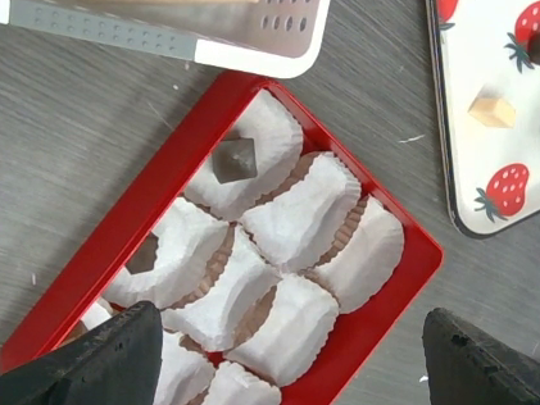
camera range to pixel (325, 98): 39.7 cm.
farther object (pixel (468, 381) | pixel (389, 153)): Pixel (389, 153).
pixel (423, 67) vs pixel (182, 126) nearer: Pixel (182, 126).
